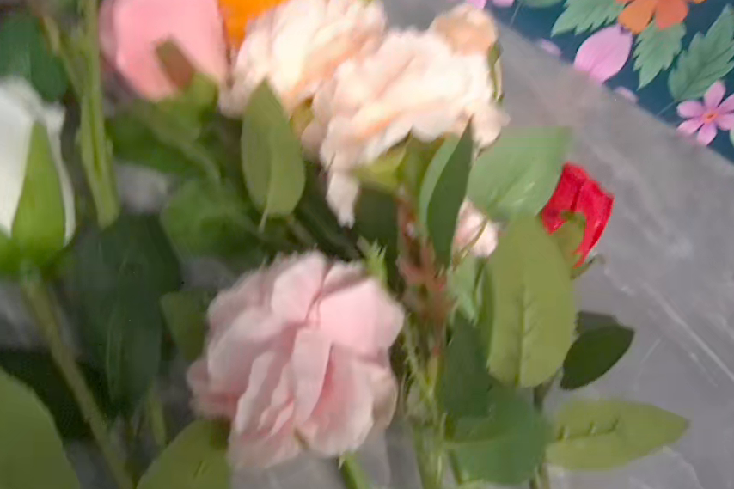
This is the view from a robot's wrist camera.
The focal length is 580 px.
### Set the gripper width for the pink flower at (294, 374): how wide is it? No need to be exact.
about 7 centimeters

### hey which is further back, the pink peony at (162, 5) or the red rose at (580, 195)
the red rose

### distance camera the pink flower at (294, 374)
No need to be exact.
about 18 centimeters

